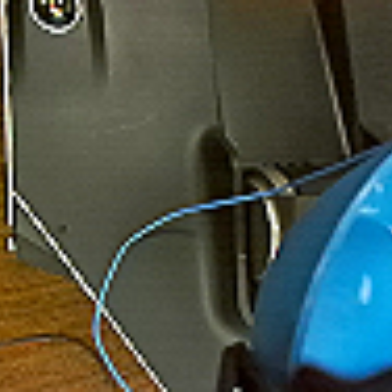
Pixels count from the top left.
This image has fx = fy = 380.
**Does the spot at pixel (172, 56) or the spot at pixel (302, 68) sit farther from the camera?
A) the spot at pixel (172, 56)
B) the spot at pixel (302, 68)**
B

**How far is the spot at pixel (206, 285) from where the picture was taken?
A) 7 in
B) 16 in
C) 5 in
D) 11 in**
B

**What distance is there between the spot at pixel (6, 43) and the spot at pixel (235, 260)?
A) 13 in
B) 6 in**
A

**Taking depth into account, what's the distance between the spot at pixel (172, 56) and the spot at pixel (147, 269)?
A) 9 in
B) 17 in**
A

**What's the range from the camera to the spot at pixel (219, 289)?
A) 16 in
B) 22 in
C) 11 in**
A

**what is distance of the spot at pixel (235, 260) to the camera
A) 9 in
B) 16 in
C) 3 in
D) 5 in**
B

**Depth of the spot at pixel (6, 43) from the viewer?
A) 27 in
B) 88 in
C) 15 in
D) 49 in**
C

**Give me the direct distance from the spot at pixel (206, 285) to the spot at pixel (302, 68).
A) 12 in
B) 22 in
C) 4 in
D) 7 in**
A

